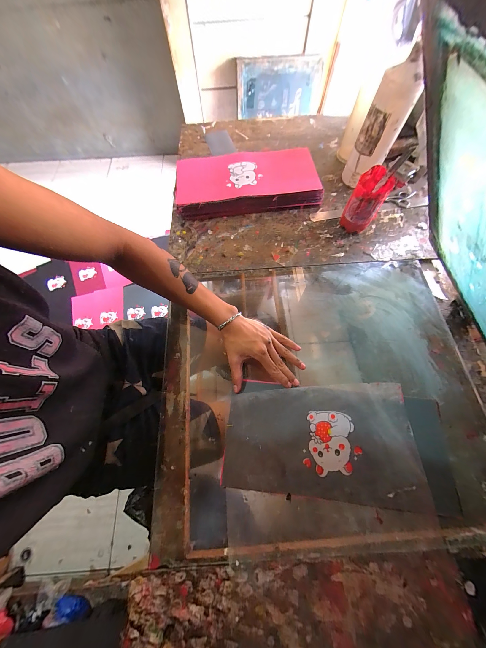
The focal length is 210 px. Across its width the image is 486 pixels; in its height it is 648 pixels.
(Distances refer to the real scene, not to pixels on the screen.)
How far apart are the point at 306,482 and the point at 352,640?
0.575 feet

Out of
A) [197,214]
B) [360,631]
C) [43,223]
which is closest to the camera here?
[43,223]

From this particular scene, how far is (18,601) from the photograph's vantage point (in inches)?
23.86

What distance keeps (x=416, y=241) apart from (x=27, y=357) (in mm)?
743

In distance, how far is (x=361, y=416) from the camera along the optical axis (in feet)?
1.173

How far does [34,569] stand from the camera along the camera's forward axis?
2.444ft

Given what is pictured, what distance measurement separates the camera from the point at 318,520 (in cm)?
31.5

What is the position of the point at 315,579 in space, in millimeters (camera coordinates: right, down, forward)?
(100, 352, 289)

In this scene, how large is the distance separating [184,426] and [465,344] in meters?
0.555

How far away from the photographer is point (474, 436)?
1.160ft

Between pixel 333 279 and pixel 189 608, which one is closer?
pixel 189 608

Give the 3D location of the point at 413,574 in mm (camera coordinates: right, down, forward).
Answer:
(237, 348, 291)

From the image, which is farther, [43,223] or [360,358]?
[360,358]

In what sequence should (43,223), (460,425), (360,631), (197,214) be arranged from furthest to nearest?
(197,214) > (460,425) > (360,631) > (43,223)

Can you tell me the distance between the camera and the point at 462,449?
342 mm

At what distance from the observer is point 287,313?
3.927 feet

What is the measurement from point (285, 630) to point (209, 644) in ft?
0.322

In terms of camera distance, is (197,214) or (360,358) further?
(197,214)

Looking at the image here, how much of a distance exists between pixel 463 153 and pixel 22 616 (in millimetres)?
1354

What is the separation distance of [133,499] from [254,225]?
35.28 inches

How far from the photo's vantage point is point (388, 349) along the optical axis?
0.411 metres

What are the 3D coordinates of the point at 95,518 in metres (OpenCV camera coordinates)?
(-0.574, 0.759, 0.815)

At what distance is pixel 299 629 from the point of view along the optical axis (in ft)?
0.895
